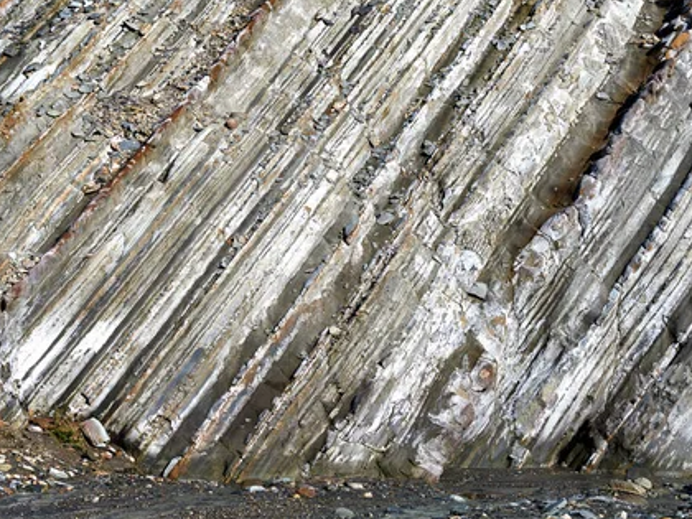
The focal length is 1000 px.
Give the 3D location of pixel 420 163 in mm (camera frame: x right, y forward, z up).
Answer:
(937, 12521, 1193)

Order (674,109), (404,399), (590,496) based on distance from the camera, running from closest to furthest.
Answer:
(590,496)
(404,399)
(674,109)

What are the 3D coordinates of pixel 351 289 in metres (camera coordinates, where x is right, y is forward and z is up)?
(0.07, 11.56, -0.34)

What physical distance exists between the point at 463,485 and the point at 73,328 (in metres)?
4.56

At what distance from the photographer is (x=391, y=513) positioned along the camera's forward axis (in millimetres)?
8963

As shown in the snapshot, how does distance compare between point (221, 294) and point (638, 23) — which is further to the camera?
point (638, 23)

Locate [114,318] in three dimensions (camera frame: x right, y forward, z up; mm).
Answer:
(-2548, 11022, -654)

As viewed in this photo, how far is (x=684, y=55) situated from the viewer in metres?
13.7

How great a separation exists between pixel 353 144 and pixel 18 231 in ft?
13.5

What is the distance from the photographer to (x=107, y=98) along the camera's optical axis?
12586 millimetres

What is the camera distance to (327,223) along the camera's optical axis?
11922mm

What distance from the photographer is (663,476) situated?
456 inches

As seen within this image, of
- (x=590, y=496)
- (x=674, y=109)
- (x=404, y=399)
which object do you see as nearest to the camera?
(x=590, y=496)

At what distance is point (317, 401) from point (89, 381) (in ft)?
8.07

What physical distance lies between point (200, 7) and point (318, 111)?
95.1 inches

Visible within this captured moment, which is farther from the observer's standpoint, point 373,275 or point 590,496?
point 373,275

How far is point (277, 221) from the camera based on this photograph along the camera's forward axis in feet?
38.5

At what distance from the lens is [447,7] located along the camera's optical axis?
13.8m

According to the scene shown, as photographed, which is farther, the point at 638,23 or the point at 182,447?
the point at 638,23

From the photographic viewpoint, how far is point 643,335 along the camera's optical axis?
11948 millimetres

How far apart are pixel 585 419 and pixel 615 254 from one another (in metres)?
2.04

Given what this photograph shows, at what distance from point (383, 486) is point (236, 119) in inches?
193

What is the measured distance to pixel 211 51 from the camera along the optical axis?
13018mm
